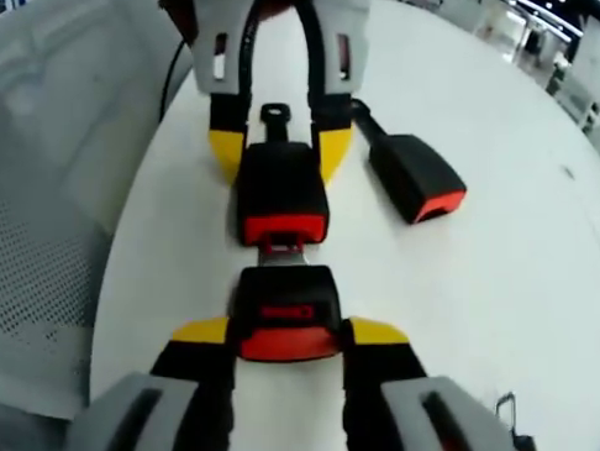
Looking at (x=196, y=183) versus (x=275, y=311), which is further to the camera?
(x=196, y=183)

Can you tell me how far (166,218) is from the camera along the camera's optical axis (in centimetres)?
15.9

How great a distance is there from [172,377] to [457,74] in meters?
0.59

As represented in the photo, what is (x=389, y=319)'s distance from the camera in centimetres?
13.7

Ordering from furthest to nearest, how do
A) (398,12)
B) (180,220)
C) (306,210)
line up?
1. (398,12)
2. (180,220)
3. (306,210)

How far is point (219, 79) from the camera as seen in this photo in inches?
4.79

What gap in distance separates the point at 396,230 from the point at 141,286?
16.7 centimetres

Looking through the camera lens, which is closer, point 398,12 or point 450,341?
point 450,341

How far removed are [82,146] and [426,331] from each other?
0.892 feet

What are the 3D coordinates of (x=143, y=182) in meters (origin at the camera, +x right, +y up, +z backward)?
(-0.120, 0.032, -0.173)

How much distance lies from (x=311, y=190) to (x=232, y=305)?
3.00 inches

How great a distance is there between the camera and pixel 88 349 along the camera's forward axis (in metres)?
0.11

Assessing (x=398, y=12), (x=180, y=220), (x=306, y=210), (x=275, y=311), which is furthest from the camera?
(x=398, y=12)

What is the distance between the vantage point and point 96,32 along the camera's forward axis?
13.5 centimetres

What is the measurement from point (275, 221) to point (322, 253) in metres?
0.04

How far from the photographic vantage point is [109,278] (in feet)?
0.43

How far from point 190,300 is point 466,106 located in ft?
1.35

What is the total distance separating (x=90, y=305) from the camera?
128 mm

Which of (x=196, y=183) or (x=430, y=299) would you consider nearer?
(x=430, y=299)

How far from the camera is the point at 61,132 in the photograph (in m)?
0.12

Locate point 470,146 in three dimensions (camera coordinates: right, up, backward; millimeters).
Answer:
(197, 85, -241)

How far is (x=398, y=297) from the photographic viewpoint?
0.14 metres

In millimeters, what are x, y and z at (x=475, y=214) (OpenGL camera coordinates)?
(151, 6, -186)
